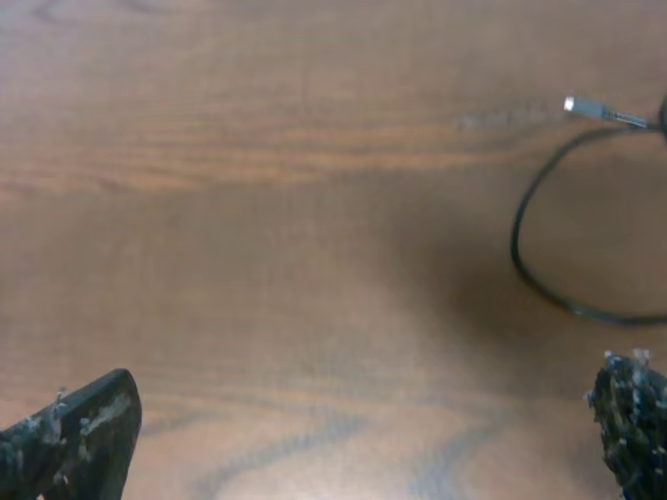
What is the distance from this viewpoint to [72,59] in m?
0.480

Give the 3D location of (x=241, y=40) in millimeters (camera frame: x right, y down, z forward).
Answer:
(-88, -202, 437)

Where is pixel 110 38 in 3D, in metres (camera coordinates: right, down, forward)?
(-0.233, -0.223, 0.481)

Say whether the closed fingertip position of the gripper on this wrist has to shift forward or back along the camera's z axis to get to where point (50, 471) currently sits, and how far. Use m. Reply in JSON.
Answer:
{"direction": "back", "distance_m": 0.023}

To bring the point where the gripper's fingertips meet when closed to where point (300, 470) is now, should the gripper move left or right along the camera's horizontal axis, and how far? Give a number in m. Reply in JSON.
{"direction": "left", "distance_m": 0.024}

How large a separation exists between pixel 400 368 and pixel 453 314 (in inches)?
1.95

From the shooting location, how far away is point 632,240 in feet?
0.941

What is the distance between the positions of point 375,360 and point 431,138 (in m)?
0.177

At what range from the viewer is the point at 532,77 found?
35.3 centimetres

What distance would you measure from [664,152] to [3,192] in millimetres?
550

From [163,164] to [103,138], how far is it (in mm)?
77

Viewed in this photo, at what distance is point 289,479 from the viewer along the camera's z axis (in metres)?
0.277

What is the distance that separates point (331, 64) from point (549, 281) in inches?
10.27

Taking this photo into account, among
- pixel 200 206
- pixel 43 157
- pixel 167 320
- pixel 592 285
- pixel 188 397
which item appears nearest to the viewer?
pixel 592 285

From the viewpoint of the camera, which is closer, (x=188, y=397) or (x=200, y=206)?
(x=188, y=397)

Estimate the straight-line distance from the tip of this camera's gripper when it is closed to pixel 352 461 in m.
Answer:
0.202

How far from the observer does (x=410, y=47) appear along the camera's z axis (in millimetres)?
390

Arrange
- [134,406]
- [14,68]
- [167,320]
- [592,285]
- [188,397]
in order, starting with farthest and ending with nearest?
[14,68], [167,320], [188,397], [592,285], [134,406]

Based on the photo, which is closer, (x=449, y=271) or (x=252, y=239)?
(x=449, y=271)

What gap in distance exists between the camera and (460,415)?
0.885 feet

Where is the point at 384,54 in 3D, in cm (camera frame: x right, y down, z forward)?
(4.5, -17.2, 39.4)

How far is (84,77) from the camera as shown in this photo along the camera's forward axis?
0.464 meters

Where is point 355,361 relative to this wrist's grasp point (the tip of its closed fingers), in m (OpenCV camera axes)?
(0.010, 0.039, 0.202)

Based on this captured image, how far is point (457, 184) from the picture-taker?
33.0 cm

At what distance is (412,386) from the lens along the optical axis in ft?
0.927

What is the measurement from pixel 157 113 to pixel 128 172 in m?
0.065

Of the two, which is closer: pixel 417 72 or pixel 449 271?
pixel 449 271
